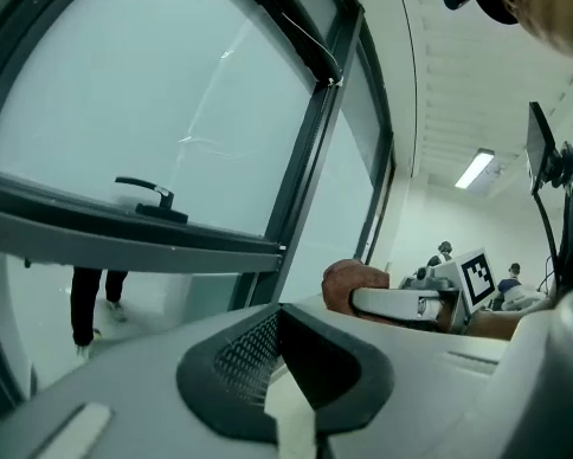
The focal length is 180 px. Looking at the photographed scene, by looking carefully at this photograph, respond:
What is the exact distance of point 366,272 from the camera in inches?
8.26

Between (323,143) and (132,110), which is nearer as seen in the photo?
(132,110)

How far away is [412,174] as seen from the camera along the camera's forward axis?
308.0 centimetres

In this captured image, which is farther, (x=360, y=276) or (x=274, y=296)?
(x=274, y=296)

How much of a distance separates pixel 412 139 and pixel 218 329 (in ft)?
10.096

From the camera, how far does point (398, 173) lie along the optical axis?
3011 millimetres

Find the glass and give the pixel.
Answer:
(150, 96)

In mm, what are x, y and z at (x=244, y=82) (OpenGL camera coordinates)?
(-123, 439, -427)

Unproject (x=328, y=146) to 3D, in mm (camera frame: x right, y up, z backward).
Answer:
(186, 364, -723)

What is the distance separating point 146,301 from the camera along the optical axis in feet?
1.434

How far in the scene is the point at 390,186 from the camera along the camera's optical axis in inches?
119.11

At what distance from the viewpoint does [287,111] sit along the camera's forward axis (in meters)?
0.601

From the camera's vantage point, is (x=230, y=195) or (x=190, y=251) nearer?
(x=190, y=251)

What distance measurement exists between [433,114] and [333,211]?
6.581 ft

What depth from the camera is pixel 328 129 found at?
0.687m

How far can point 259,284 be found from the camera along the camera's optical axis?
0.743 m

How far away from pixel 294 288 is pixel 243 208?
64.1 cm

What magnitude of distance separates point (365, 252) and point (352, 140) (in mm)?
1627
